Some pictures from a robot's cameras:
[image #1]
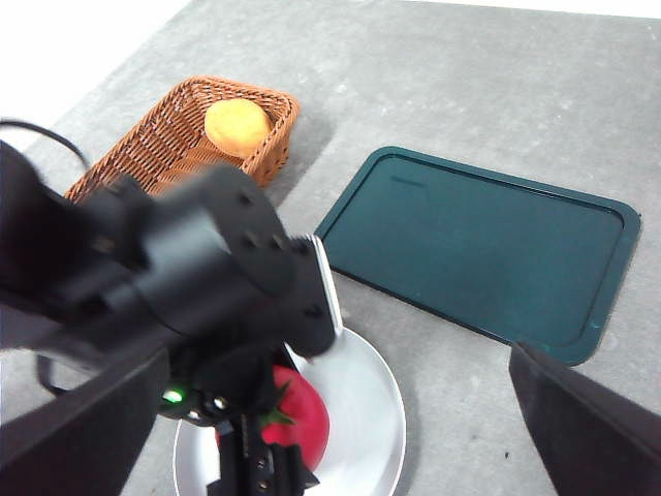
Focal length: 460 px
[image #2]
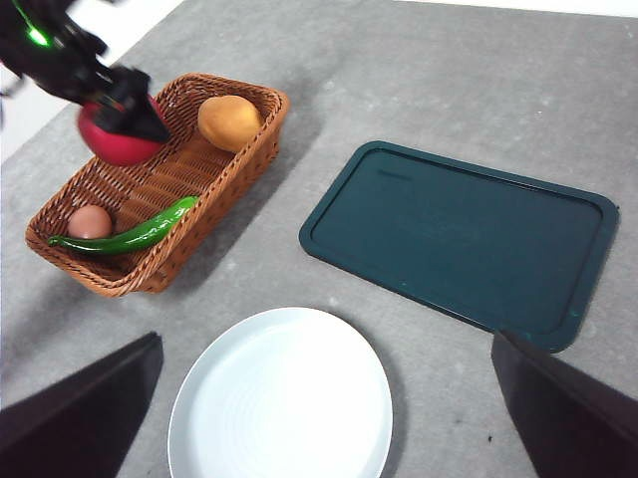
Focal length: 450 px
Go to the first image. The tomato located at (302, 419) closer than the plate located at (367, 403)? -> yes
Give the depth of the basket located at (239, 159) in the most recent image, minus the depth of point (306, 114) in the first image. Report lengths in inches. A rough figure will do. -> -5 inches
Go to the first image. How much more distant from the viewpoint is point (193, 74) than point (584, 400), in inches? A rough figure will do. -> 25 inches
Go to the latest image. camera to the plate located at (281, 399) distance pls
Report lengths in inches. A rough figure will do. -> 15 inches
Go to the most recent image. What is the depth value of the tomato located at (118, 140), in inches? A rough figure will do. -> 16 inches
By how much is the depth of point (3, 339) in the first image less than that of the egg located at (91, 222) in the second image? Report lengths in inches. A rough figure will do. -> 13 inches
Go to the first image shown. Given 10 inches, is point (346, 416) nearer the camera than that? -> no
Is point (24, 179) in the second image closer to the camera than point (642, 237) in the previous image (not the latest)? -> no
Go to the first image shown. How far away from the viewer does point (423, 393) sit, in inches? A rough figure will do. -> 14 inches
